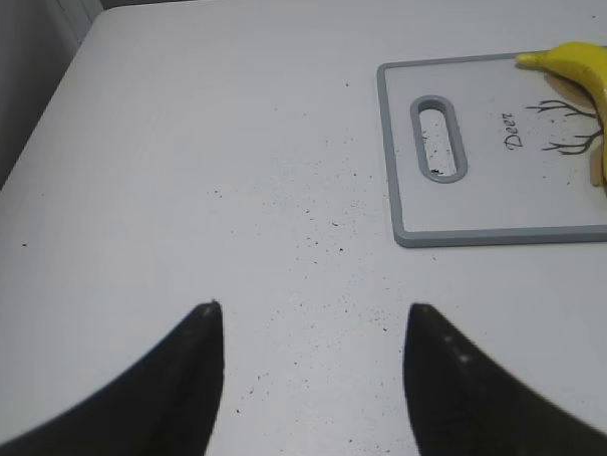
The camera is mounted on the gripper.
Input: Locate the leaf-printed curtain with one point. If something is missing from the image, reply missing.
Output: missing
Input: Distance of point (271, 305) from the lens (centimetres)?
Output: 37.2 centimetres
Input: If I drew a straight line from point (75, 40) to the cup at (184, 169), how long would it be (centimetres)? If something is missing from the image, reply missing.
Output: missing
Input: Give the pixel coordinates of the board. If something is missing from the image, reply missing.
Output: (503, 234)
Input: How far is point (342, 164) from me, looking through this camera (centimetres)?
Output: 44.8 centimetres
